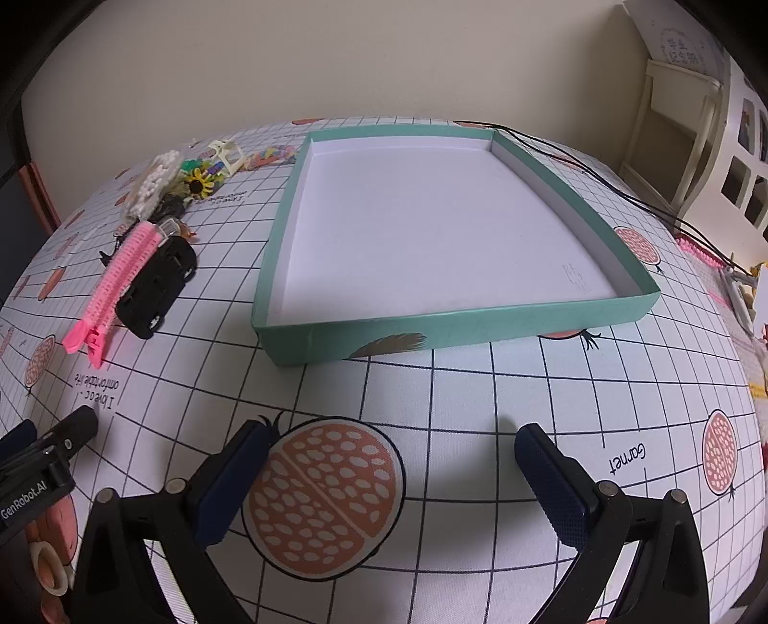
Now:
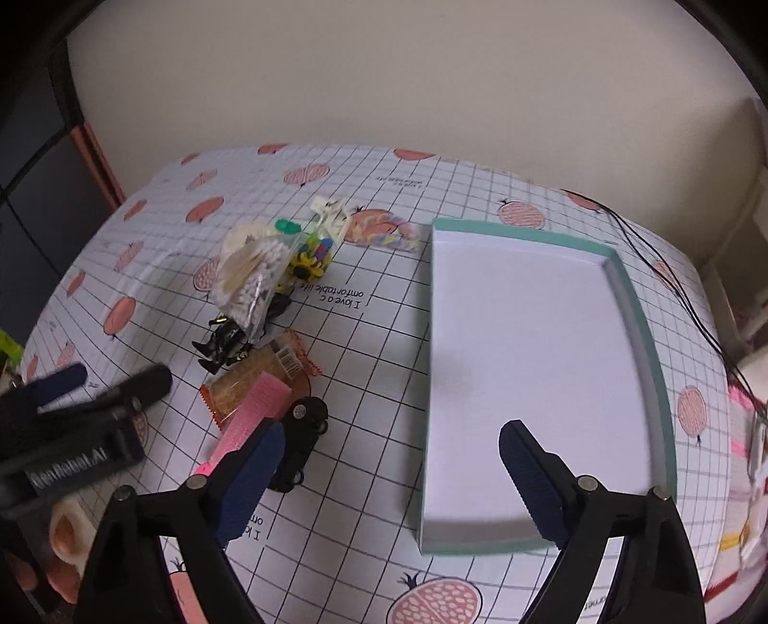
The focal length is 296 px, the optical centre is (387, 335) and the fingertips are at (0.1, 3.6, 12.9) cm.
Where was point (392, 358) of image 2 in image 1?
[264, 217]
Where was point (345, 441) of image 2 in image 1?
[208, 281]
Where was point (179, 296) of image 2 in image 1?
[100, 246]
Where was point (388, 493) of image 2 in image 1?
[244, 315]
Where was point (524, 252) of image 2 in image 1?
[402, 148]
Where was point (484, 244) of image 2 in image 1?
[361, 147]
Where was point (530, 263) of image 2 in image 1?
[409, 154]
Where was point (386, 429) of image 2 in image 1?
[250, 261]
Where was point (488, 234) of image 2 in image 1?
[363, 136]
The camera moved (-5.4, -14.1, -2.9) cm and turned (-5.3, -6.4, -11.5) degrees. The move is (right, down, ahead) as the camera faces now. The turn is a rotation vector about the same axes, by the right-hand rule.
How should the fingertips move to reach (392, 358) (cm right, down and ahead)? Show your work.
Match in image 1: (264, 217)
Lens distortion: too large to triangulate
Depth ≈ 22.9 cm
Right of the camera = (x - centre x) · depth / focal length = (392 - 387) · 22.9 / 296 = 0.4 cm
Down from the camera = (y - centre y) · depth / focal length = (358 - 335) · 22.9 / 296 = 1.8 cm
Offset = (right, down, depth) - fingertips = (0.4, 1.8, 22.9) - (0.1, 3.6, 12.9) = (0.3, -1.8, 10.0) cm
Is that point where the fingertips would close? no
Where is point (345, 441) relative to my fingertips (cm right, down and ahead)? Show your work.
Match in image 1: (208, 281)
Lens distortion: too large to triangulate
Depth ≈ 19.4 cm
Right of the camera ≈ -3.0 cm
Down from the camera ≈ 7.3 cm
Offset = (right, down, depth) - fingertips = (-3.0, 7.3, 19.4) - (0.1, 3.6, 12.9) = (-3.1, 3.7, 6.5) cm
Is that point where the fingertips would close? no
